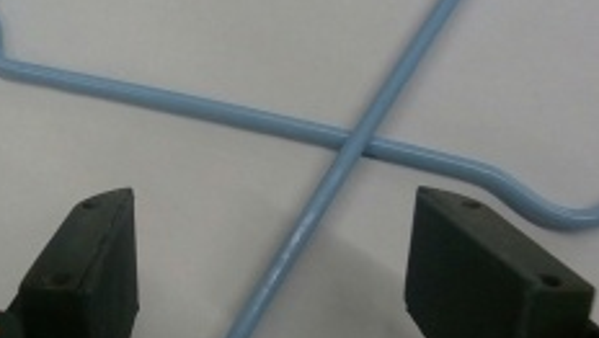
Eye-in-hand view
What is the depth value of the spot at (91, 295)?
6.4 cm.

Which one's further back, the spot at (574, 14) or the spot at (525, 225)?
The spot at (574, 14).

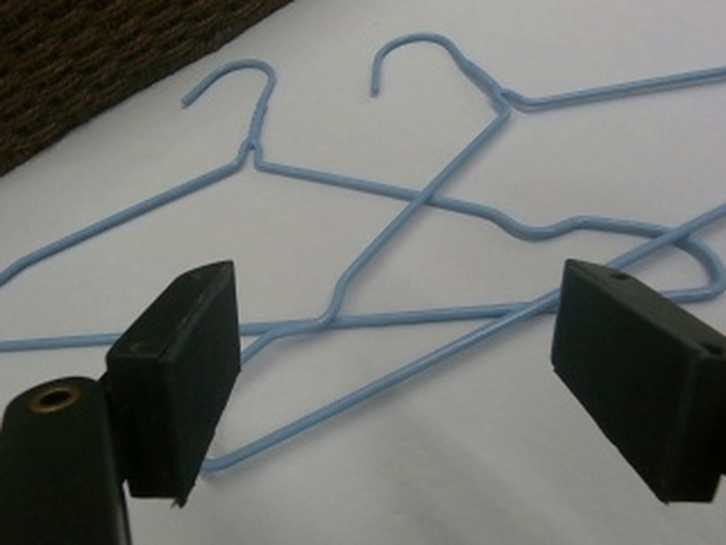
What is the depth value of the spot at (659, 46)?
26.5 cm.

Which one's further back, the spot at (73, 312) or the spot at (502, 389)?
The spot at (73, 312).

